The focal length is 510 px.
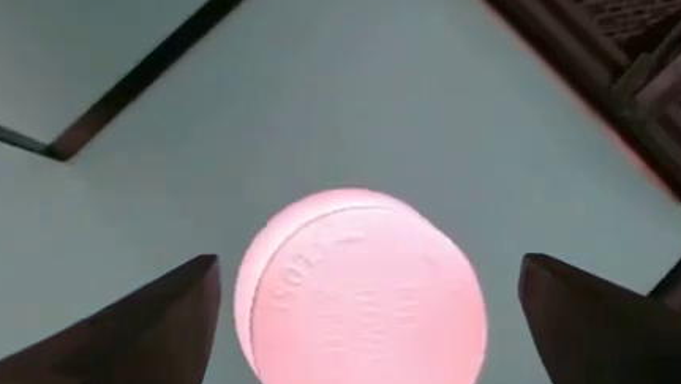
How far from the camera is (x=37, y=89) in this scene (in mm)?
228

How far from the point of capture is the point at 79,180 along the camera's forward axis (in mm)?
227

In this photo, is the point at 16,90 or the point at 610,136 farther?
the point at 610,136

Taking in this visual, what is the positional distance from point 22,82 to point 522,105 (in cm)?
23.8

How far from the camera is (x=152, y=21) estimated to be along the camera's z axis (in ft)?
0.774

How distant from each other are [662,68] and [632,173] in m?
0.051

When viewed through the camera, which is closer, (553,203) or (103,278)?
(103,278)

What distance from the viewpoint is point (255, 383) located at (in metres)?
0.230

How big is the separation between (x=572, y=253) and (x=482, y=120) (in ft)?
0.255

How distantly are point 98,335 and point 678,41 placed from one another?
274mm

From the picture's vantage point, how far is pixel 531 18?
0.248 m

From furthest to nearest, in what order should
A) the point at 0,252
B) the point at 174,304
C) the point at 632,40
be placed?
the point at 632,40, the point at 0,252, the point at 174,304

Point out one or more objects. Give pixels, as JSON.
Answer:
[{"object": "cap", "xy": [362, 318]}]

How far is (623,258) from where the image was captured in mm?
254

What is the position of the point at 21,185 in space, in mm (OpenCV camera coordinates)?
(-145, -3, 224)

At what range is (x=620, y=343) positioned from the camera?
0.253 ft

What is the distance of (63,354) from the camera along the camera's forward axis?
0.062m

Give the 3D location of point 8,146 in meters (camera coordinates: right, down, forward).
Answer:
(-0.152, -0.021, 0.225)
